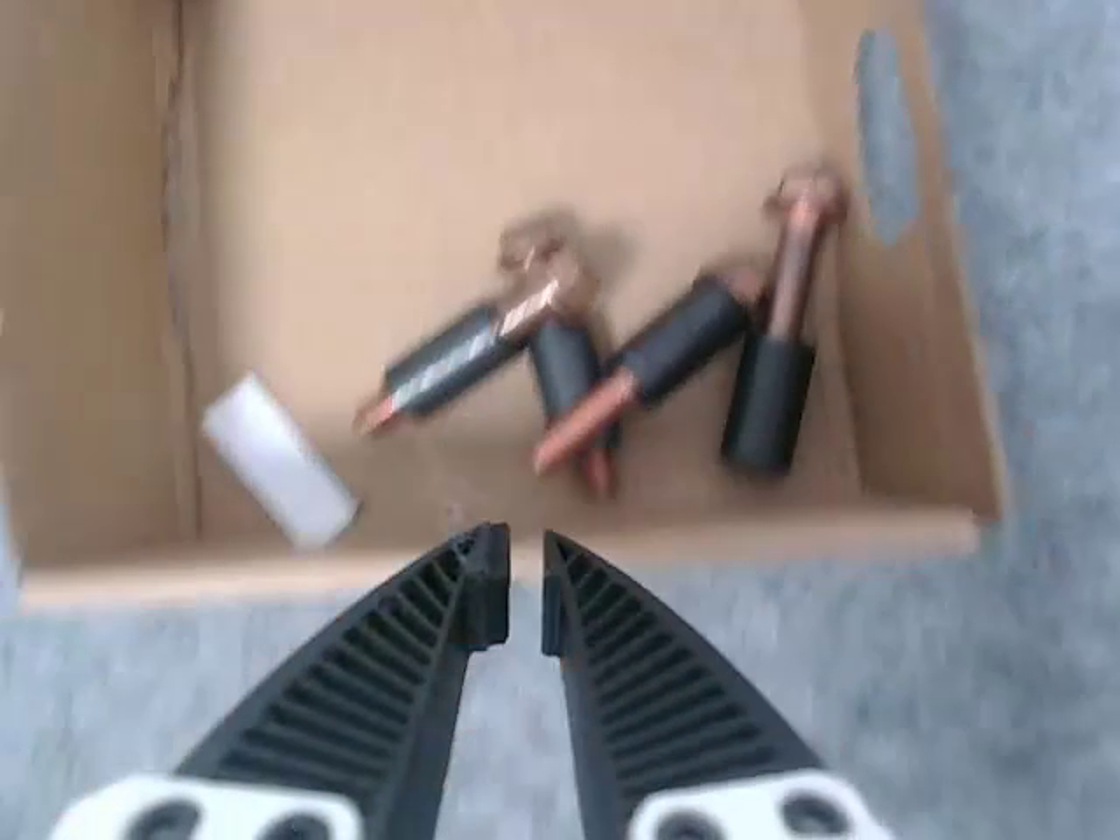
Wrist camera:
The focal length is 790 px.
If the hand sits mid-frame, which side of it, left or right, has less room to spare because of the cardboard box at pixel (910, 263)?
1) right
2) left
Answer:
1
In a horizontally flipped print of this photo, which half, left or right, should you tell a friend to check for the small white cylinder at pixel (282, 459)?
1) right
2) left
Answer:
1
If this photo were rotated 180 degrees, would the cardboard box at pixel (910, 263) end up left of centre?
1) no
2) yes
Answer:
2
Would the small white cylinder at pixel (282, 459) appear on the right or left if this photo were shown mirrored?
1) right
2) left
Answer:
1
